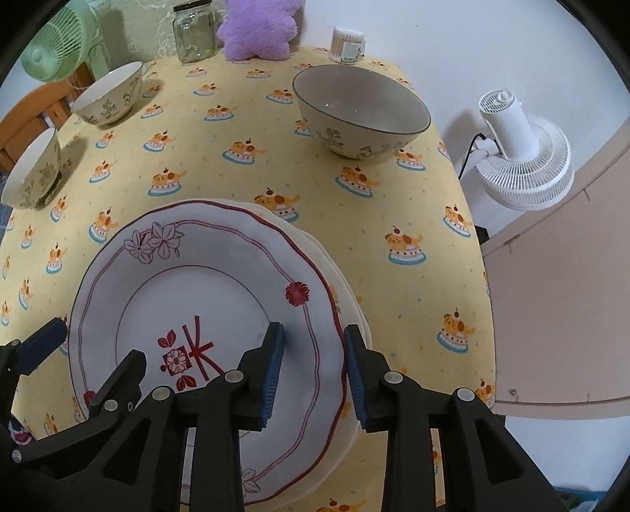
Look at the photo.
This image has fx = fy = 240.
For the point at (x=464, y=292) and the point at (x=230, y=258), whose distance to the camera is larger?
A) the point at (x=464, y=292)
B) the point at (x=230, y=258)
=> A) the point at (x=464, y=292)
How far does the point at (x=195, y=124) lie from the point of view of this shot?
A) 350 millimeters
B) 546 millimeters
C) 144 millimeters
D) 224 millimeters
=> D) 224 millimeters
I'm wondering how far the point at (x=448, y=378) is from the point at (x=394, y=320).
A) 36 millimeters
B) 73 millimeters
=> B) 73 millimeters
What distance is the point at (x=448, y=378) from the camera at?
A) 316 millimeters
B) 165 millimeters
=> B) 165 millimeters
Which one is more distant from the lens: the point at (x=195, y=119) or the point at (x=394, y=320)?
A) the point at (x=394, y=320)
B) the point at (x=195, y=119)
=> B) the point at (x=195, y=119)
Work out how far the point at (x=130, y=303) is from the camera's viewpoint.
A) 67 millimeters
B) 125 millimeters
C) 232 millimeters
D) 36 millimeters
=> B) 125 millimeters
